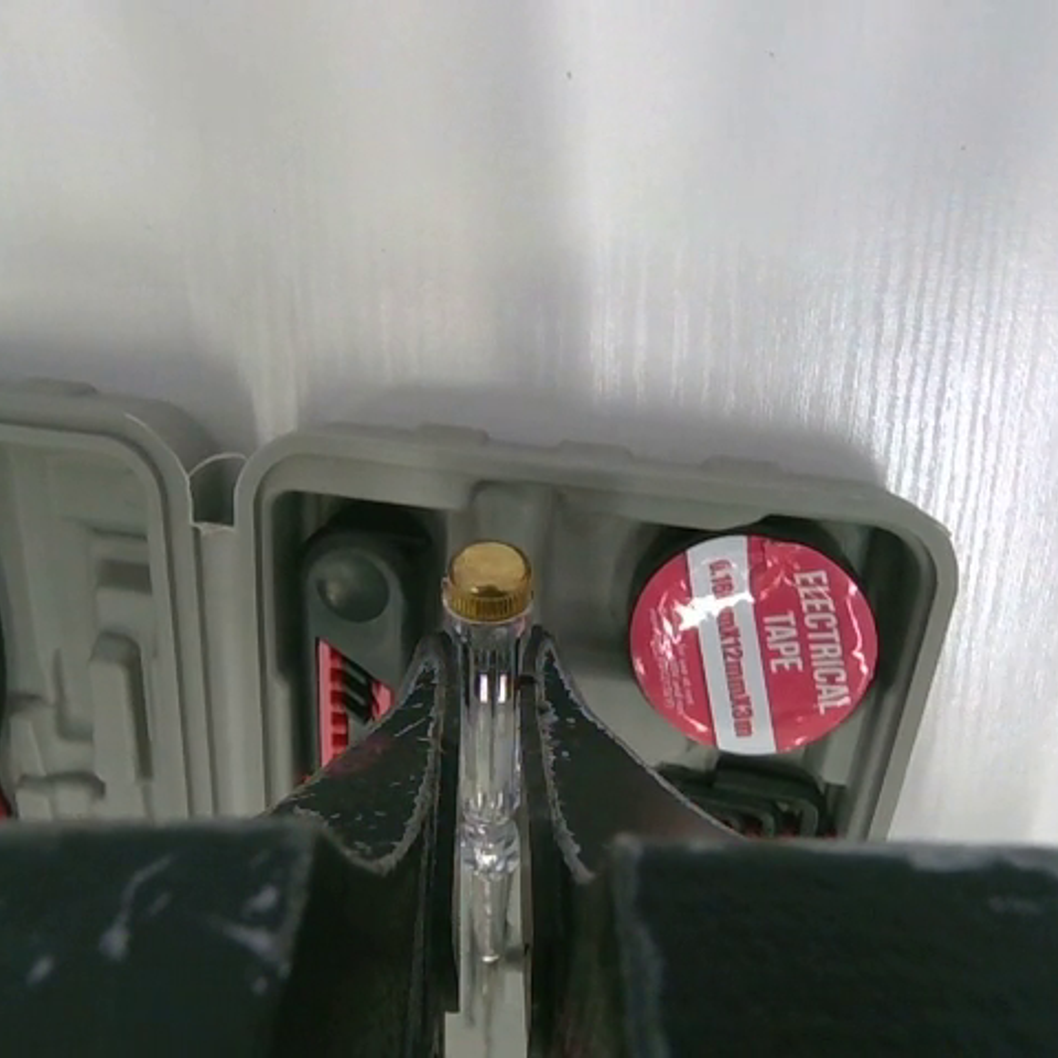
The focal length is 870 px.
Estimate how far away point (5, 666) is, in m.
0.19
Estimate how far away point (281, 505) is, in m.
0.16
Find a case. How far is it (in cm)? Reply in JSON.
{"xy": [142, 545], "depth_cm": 17.5}
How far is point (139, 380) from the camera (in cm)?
17.3
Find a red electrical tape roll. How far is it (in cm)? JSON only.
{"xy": [750, 627], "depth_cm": 15.0}
